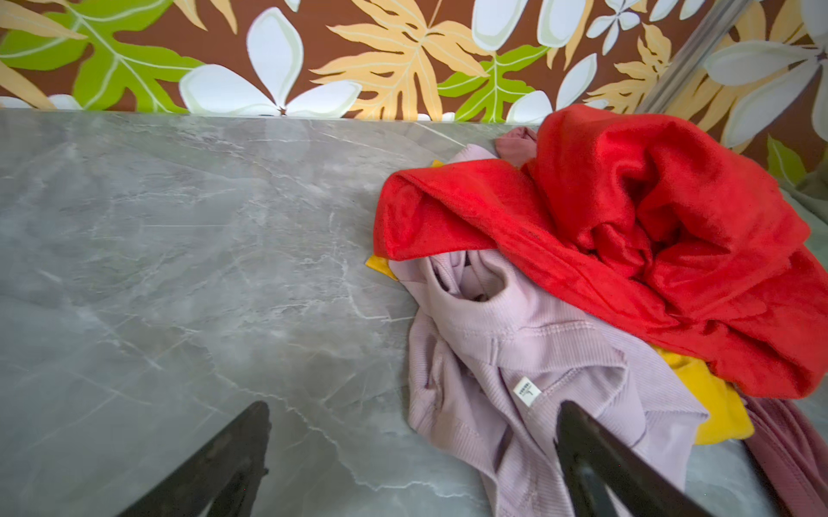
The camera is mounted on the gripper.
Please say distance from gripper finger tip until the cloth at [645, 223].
~199 mm
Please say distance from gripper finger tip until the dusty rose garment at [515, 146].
~411 mm
